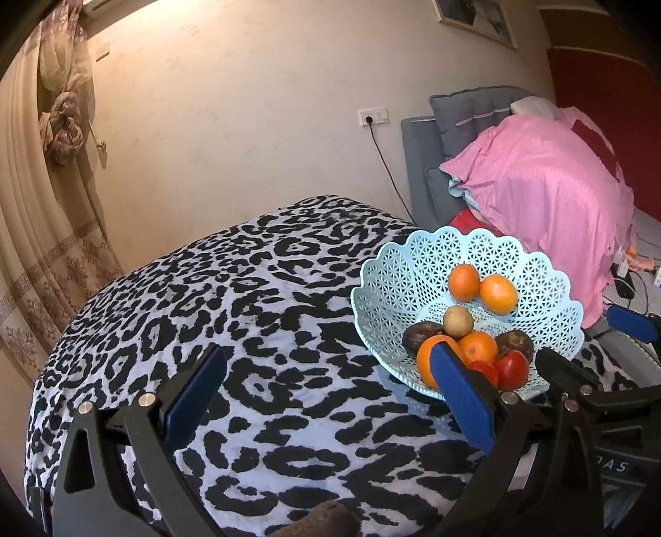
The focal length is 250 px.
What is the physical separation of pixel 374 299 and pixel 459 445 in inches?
6.01

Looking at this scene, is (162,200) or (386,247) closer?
(386,247)

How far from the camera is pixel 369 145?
48.90 inches

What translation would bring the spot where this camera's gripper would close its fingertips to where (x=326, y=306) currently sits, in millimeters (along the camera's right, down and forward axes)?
(-2, 3, 159)

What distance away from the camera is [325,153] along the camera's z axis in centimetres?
119.0

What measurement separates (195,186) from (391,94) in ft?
3.774

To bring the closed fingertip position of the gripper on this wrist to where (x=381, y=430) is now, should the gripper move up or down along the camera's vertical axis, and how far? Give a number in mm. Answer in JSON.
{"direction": "down", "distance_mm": 83}

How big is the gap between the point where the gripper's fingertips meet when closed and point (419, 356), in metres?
0.077

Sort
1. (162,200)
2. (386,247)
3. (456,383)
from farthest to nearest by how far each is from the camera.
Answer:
(162,200) → (386,247) → (456,383)

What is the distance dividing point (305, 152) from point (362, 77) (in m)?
0.544

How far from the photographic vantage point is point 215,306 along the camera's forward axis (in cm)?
31.9

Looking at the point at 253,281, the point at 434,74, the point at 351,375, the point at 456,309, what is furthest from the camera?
the point at 434,74

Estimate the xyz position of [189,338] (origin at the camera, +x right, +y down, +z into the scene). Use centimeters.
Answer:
(-17.4, 8.3, 27.9)

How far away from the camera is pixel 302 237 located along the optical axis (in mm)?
441

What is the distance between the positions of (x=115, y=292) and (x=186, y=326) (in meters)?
0.316

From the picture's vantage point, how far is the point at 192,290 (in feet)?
1.184

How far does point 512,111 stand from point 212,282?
1.948 m

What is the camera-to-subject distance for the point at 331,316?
0.274 metres

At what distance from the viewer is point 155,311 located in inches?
12.96

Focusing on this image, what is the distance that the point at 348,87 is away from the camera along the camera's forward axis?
3.489ft

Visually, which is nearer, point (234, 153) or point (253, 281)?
point (253, 281)

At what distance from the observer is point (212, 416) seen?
0.620 ft

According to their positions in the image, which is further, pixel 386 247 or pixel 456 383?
pixel 386 247

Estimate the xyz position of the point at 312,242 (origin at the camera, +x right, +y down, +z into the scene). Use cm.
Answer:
(-2.4, -4.9, 41.1)

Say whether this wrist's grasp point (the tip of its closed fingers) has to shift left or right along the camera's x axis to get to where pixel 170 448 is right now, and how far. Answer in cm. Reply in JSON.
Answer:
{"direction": "left", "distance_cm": 4.8}

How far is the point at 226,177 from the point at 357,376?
3.776 ft

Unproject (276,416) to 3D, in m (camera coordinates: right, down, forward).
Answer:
(-0.043, 0.120, 0.185)
